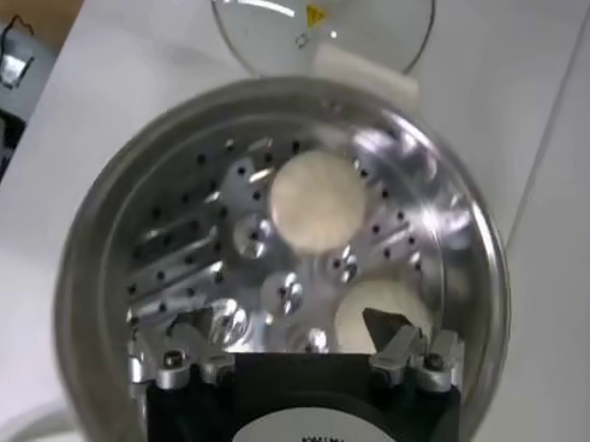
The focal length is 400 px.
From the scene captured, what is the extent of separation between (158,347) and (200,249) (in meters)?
0.161

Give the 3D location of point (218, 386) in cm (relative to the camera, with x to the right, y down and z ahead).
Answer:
(-2.8, 6.0, 14.3)

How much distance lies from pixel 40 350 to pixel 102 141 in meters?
0.244

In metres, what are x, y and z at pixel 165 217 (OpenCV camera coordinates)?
(-0.102, -0.002, 0.306)

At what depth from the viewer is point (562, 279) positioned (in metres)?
0.537

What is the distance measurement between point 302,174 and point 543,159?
407mm

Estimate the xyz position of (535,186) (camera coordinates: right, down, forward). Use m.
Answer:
(0.313, -0.045, 0.537)

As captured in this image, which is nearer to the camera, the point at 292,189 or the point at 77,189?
the point at 292,189

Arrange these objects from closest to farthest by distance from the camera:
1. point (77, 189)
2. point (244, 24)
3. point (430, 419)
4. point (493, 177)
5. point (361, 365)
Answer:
point (430, 419), point (361, 365), point (77, 189), point (244, 24), point (493, 177)

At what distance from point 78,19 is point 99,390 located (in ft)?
1.368

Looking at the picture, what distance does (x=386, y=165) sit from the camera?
13.36 inches

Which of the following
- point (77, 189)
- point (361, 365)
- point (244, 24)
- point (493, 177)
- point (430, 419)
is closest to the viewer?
point (430, 419)

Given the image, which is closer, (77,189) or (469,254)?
(469,254)

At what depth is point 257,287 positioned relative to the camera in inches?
12.66

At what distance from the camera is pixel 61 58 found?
17.45 inches

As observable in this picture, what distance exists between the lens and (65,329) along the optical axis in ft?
0.748

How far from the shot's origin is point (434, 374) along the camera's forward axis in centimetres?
15.0

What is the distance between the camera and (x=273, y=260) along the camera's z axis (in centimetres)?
32.4

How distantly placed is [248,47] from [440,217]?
31.0 cm

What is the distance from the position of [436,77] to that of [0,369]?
0.620m

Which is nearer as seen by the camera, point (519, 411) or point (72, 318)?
point (72, 318)

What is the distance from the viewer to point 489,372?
11.26 inches

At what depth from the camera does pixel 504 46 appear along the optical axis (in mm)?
540
